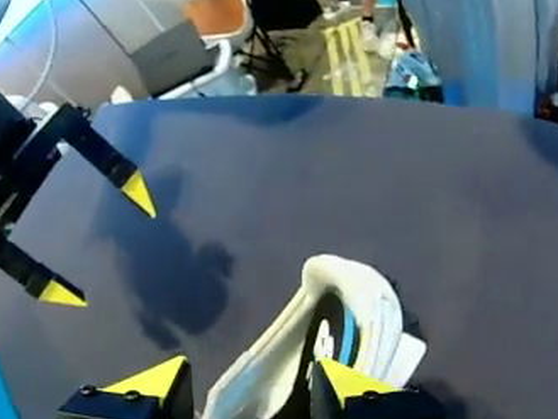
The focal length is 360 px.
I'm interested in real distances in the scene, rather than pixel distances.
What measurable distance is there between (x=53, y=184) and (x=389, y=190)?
0.792m

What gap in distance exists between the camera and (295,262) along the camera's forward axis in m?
0.349

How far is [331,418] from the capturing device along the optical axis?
85 mm

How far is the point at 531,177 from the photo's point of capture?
0.934 ft

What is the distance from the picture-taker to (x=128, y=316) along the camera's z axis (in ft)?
1.321

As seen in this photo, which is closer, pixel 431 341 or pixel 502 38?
pixel 431 341

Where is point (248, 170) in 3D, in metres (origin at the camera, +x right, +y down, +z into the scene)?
(-0.039, -0.050, 0.460)

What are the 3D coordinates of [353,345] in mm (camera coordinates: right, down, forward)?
(42, 74, 186)

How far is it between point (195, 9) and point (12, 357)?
1.657m

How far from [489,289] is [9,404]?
26.02 inches

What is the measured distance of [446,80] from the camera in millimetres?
698

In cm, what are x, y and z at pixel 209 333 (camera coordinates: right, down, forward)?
(-6.9, 12.5, 34.2)

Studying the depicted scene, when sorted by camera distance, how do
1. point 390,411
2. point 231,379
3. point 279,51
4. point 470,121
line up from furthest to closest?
point 279,51, point 470,121, point 231,379, point 390,411

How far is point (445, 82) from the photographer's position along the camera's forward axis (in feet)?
2.340

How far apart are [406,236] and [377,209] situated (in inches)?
1.72

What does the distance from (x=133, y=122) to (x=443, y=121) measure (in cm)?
62.5

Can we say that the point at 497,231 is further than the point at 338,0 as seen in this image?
No

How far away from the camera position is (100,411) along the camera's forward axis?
0.234 ft

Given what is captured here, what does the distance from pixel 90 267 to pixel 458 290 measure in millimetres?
497

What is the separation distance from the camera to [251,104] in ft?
1.806

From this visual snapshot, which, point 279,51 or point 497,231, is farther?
point 279,51

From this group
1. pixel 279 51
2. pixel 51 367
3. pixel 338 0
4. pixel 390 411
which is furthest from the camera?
pixel 338 0

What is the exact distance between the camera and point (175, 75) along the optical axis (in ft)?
4.756
